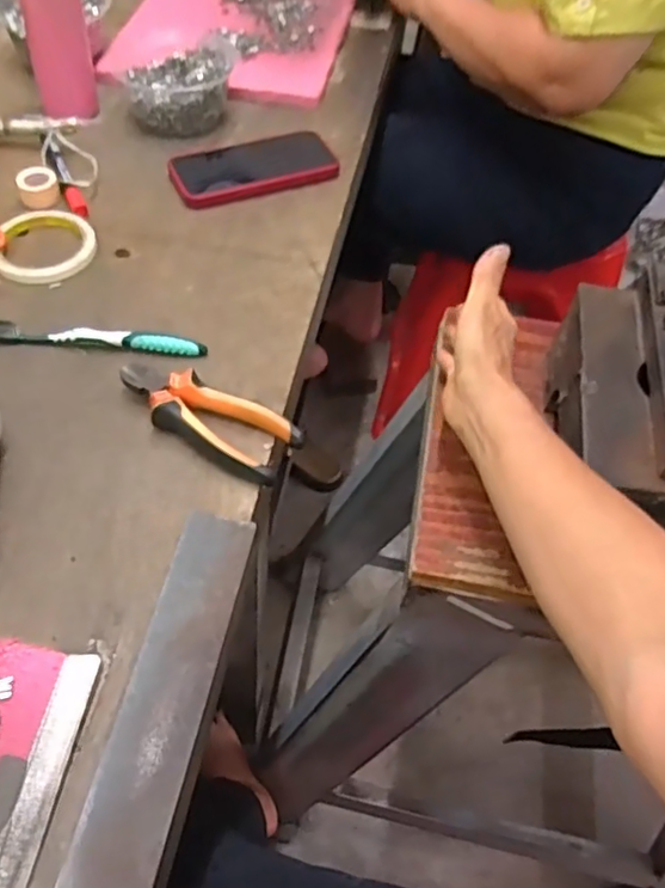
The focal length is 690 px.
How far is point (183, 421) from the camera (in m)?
0.512
